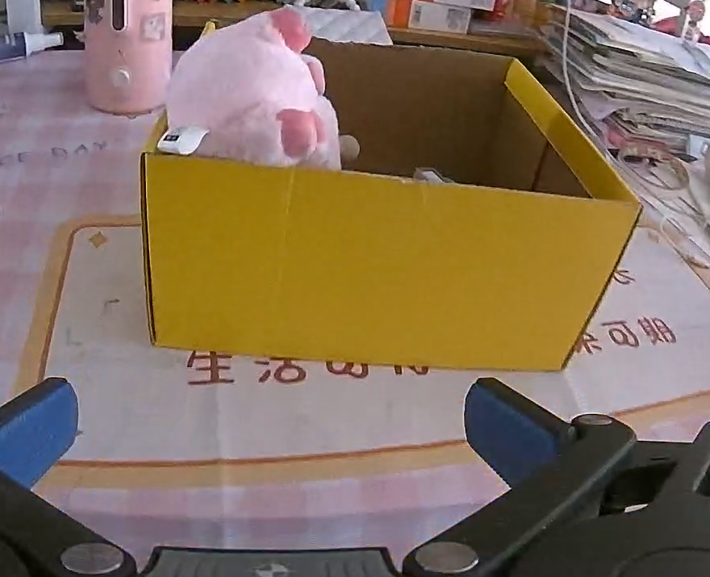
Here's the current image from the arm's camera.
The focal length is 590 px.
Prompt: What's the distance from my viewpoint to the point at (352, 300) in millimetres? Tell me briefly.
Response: It's about 298mm away.

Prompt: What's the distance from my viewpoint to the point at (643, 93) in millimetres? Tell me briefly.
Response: It's about 611mm away.

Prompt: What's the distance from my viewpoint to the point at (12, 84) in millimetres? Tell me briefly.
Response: It's about 544mm away.

